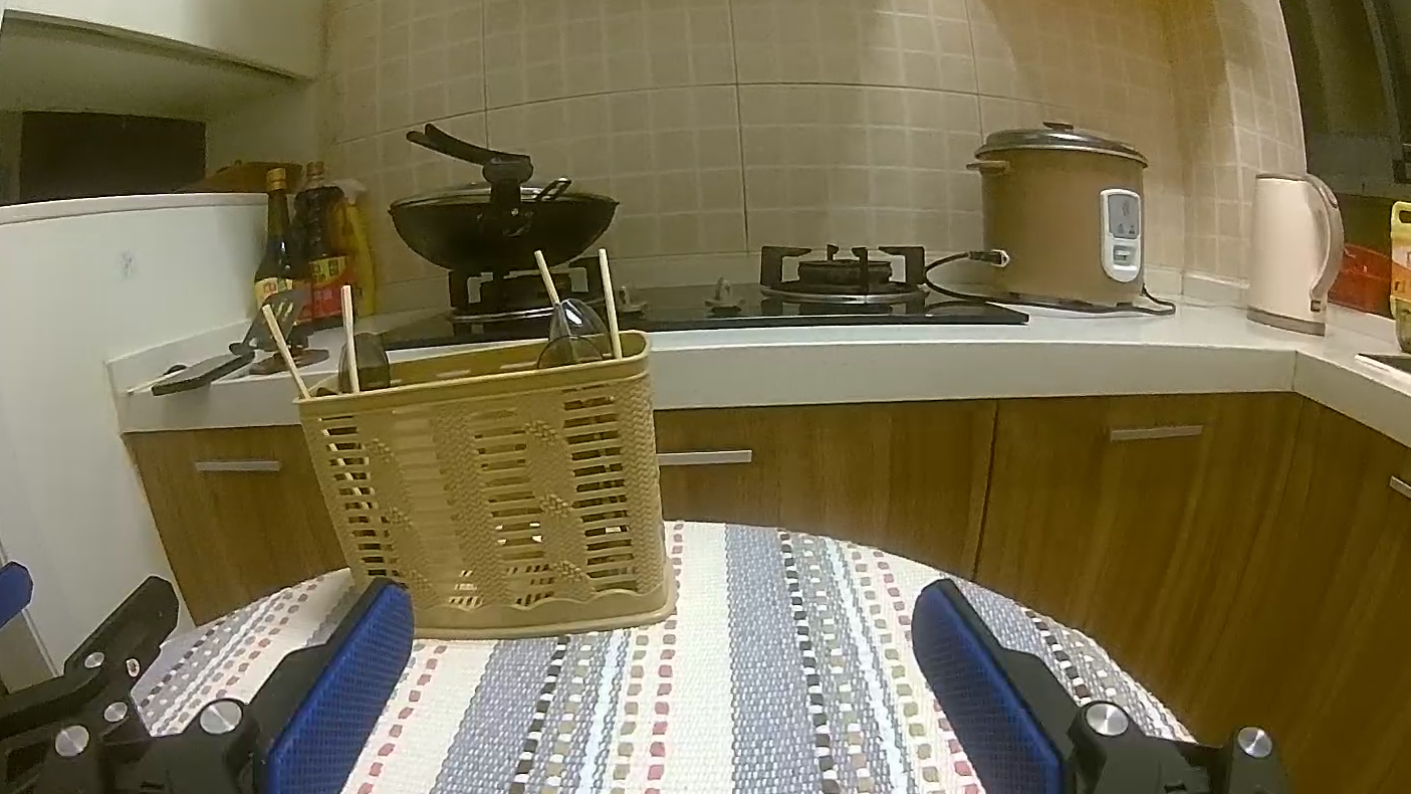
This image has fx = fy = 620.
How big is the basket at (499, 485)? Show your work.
Real size ≈ 16.2 cm
Edge pixels: (470, 352), (501, 637)
Apparent size = √((501 - 470)² + (637 - 352)²) = 287 px
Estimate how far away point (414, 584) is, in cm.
31.1
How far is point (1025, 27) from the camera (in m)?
0.85
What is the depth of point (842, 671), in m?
0.27
